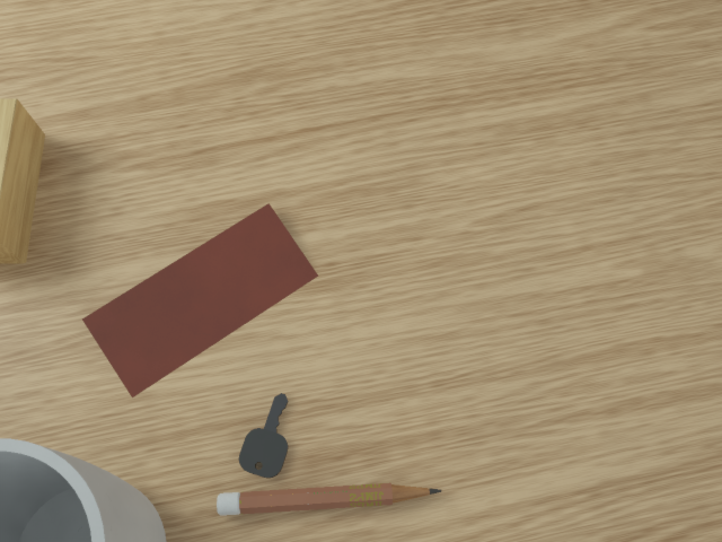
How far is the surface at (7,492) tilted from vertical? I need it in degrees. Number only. 4
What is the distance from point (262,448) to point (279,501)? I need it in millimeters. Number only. 29
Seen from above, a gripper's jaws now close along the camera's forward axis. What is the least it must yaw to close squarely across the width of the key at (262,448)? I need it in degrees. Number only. 73
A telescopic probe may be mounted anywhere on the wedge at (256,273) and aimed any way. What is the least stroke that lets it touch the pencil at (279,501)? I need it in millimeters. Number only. 71
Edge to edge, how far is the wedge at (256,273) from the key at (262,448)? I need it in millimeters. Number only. 44
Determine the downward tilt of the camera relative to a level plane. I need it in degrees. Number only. 70
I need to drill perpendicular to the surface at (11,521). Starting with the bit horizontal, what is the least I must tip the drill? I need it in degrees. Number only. 5
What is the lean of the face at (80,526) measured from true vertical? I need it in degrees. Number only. 90
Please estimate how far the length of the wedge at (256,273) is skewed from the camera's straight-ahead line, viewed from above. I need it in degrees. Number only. 54
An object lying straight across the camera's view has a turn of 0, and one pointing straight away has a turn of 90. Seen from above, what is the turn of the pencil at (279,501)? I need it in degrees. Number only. 3
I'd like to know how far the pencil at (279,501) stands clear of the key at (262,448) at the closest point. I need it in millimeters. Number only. 7
